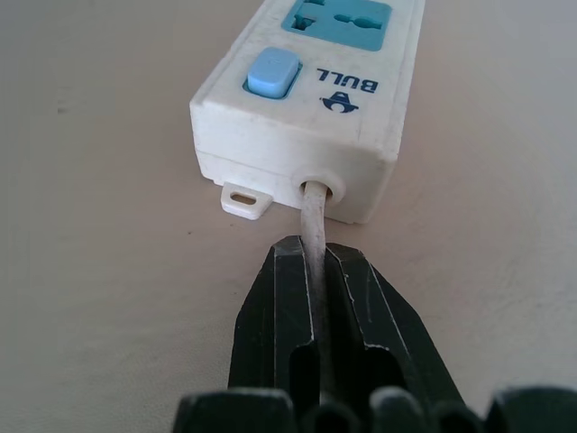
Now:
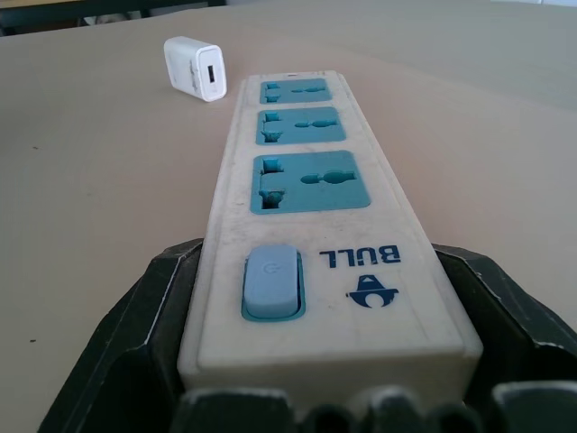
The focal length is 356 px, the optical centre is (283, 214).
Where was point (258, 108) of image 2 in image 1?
out of view
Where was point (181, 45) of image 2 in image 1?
out of view
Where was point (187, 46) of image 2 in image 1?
out of view
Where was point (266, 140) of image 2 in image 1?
out of view
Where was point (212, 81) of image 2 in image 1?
out of view
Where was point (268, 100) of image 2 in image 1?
out of view
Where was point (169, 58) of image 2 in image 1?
out of view
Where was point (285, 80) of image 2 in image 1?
out of view
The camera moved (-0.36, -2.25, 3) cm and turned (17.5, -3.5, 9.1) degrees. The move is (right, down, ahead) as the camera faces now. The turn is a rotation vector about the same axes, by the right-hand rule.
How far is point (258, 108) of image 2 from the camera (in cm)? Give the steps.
In image 1: out of view, so can't triangulate
Depth ≈ 15.1 cm
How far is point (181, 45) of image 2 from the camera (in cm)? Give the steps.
In image 1: out of view, so can't triangulate
Depth ≈ 26.6 cm
